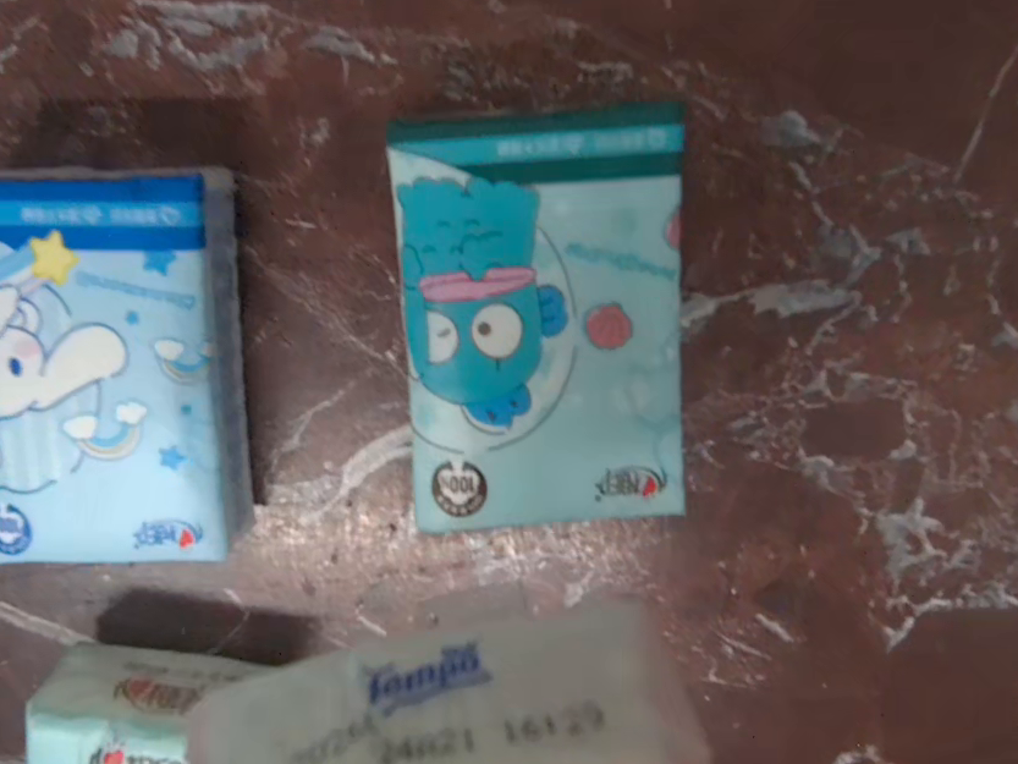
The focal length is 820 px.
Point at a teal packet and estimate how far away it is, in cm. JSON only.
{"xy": [533, 204], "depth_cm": 14.6}
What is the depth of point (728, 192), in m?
0.170
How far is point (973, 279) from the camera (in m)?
0.171
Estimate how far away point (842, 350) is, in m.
0.176
